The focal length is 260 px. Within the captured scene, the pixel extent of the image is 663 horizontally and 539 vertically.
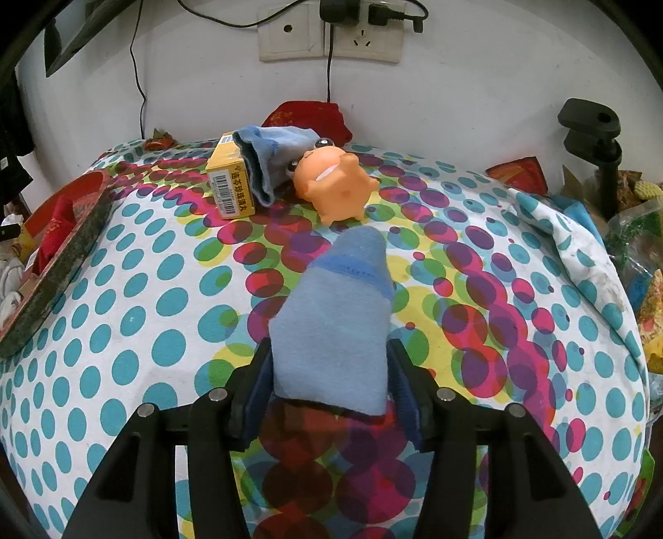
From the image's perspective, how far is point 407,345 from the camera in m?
0.129

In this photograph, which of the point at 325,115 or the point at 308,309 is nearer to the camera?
the point at 308,309

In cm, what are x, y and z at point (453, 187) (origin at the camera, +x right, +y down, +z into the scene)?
(12.9, -9.9, 23.4)

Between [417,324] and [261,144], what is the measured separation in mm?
153

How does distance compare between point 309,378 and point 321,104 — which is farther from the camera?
point 321,104

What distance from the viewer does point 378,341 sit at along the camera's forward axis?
3.62 inches

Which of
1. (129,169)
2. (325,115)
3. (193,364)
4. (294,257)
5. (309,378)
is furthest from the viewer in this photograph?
(129,169)

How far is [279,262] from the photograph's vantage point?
165 millimetres

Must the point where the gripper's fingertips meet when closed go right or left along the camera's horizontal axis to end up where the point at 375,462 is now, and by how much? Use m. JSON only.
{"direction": "right", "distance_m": 0.019}

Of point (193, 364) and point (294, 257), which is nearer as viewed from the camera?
point (193, 364)

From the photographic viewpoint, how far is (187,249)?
174 mm

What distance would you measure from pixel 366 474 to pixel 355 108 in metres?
0.337

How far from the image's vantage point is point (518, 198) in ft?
0.593

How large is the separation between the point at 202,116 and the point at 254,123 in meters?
0.098

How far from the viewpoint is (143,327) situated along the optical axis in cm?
13.1

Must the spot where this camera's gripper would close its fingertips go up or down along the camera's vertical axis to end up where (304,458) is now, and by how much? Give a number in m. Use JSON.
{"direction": "down", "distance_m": 0.042}

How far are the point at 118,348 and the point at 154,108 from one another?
42.3 cm

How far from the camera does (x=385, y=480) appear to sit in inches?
3.38

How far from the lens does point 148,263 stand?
166mm

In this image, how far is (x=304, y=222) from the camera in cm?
19.1

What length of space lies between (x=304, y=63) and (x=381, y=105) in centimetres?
10.7

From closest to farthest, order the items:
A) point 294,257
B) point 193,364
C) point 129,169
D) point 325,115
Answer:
point 193,364
point 294,257
point 325,115
point 129,169

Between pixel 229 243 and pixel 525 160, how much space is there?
1.092 feet

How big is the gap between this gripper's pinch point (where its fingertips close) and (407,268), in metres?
0.074

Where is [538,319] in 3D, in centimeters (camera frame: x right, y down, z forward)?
(14.6, 2.7, 13.4)

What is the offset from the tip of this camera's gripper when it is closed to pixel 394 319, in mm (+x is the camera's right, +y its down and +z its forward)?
(35, -15, 10)

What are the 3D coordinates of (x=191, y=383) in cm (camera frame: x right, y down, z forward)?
(-7.3, 5.4, 11.3)
